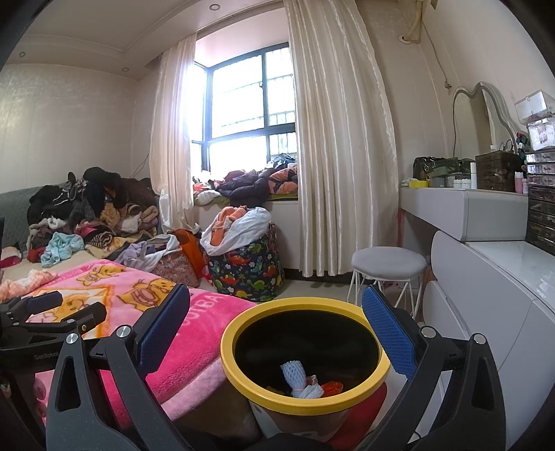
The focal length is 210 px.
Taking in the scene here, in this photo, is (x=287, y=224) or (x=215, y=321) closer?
(x=215, y=321)

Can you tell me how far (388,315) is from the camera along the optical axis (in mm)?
84

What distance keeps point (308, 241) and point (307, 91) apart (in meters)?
1.028

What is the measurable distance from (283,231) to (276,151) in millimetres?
1129

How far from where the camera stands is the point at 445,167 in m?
0.911

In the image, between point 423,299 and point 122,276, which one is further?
point 423,299

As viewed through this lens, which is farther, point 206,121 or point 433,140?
point 206,121

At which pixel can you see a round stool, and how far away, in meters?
(389, 263), 0.770 meters

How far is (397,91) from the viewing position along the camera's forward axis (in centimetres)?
111.9

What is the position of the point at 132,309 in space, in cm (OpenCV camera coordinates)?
(-34.9, 19.8, 40.2)

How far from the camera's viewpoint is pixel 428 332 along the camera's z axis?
0.064 meters

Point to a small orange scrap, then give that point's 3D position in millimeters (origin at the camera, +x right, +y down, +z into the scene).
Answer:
[330, 386], at (118, 346, 356)

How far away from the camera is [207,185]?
2168 millimetres

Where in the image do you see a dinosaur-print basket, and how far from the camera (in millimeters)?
(248, 267), 1296 millimeters

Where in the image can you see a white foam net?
(295, 375)

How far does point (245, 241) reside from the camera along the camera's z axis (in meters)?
1.264

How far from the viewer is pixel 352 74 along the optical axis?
1.107 metres

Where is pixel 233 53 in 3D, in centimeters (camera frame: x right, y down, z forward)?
(-56.2, -231.1, 209.6)

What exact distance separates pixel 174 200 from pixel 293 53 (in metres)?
1.582

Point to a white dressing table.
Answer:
[485, 249]

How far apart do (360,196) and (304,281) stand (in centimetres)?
77.4

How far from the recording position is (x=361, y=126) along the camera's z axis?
3.854 ft
